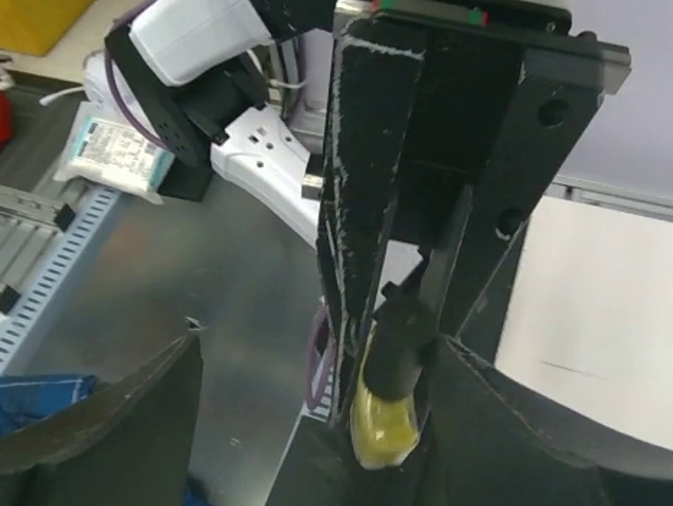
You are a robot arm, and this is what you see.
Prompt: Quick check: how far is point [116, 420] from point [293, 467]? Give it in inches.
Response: approximately 18.3in

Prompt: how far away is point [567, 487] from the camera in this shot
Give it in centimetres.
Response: approximately 6.8cm

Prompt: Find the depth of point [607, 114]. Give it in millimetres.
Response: approximately 629mm

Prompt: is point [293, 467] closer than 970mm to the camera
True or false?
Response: true

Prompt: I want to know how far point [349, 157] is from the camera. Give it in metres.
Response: approximately 0.160m

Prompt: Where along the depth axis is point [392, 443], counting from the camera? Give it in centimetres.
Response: approximately 16.3cm

